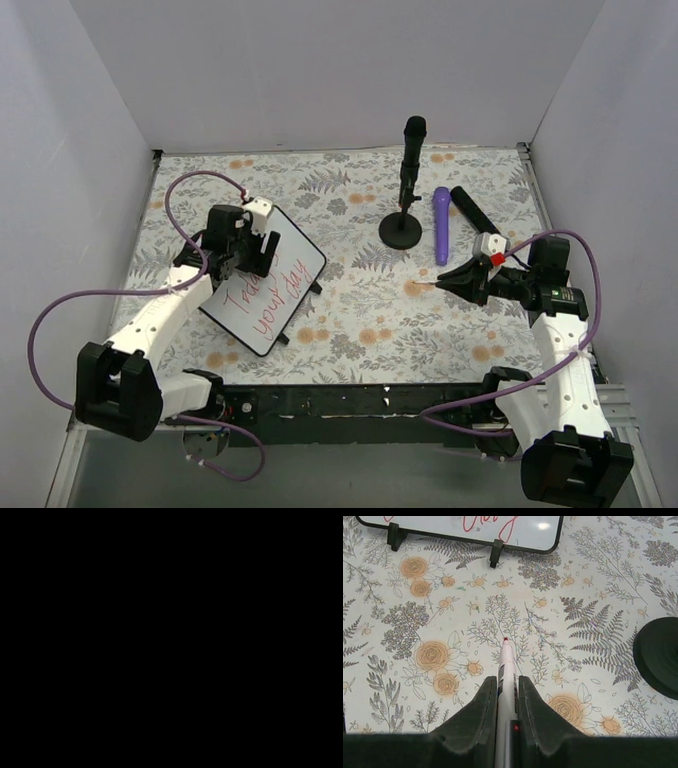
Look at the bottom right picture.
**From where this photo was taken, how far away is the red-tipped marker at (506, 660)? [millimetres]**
168 mm from the camera.

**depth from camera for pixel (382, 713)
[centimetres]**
Estimated at 32.9 cm.

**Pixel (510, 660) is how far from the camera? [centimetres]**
About 16.9 cm from the camera.

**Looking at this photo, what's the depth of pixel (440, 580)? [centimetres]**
Its depth is about 42.2 cm.

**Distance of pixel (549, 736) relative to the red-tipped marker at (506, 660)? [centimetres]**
Roughly 9.3 cm.

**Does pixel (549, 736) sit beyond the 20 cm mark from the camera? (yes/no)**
no

